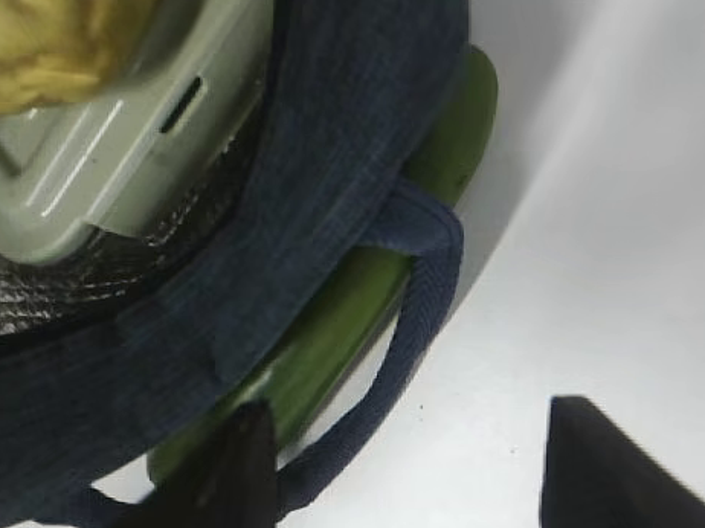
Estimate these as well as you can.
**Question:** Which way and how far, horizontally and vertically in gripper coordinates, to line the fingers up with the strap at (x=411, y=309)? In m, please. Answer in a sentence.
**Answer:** Move the gripper 0.004 m to the right and 0.032 m down.

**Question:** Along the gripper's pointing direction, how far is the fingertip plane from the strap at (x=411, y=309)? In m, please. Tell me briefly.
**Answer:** 0.120 m.

